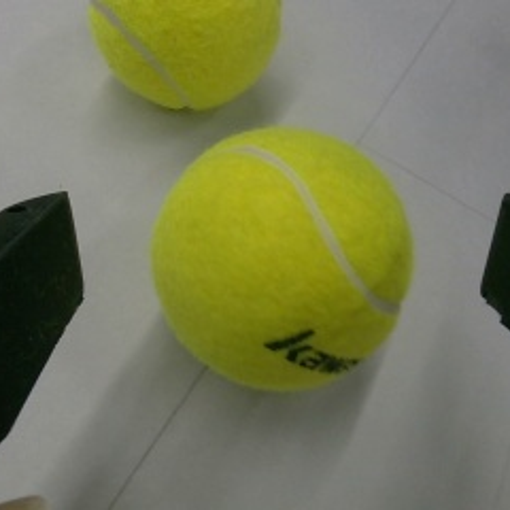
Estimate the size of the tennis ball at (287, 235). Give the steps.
Physical size ≈ 5.9 cm
Edge pixels: (239, 380), (321, 134)
Size in the image = √((321 - 239)² + (380 - 134)²) = 259 px
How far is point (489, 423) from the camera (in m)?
0.142
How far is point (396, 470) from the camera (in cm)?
13.2
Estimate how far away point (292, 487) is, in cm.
12.6
